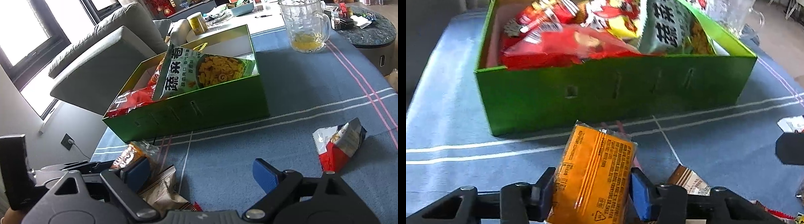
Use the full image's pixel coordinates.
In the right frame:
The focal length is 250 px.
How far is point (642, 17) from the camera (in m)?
0.198
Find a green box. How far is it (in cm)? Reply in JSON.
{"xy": [611, 95], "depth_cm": 20.6}
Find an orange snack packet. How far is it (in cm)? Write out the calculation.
Pixel: (596, 175)
Opposite edges: (554, 175), (628, 188)
Size in the image = sqrt((628 - 554)^2 + (188 - 175)^2) = 75 px
Real size: about 3.9 cm
Distance from the camera = focal length * real size / size in the image = 250 * 3.9 / 75 = 13.0 cm
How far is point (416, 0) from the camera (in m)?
0.375
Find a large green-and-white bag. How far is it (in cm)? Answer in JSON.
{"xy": [664, 22], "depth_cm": 19.9}
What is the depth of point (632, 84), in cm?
20.2
